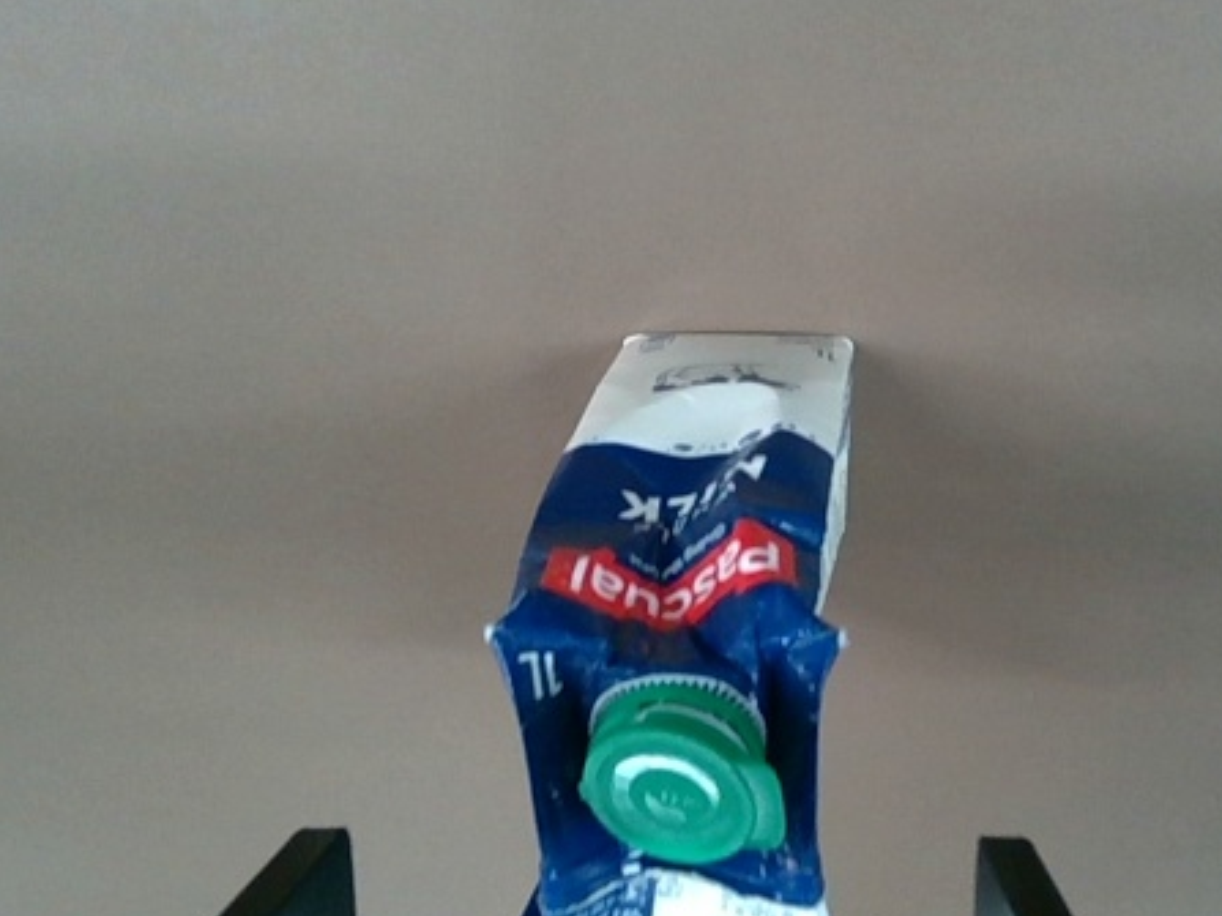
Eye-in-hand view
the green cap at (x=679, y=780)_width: 3.1 cm
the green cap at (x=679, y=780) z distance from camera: 17.0 cm
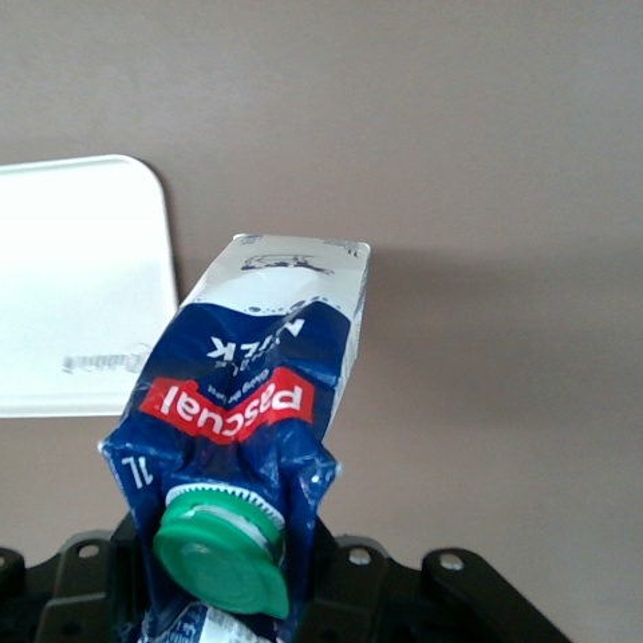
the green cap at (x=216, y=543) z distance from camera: 11.2 cm
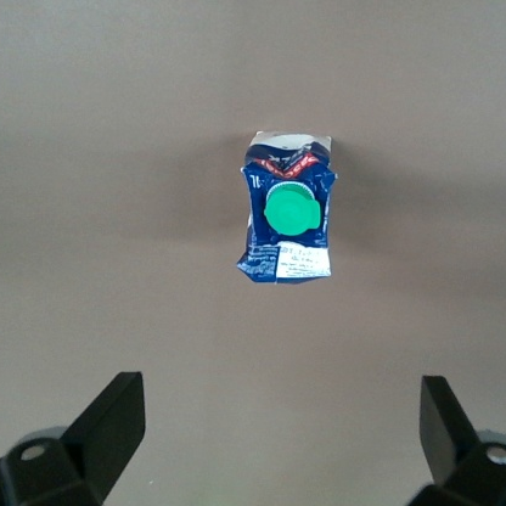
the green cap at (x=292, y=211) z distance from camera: 29.2 cm
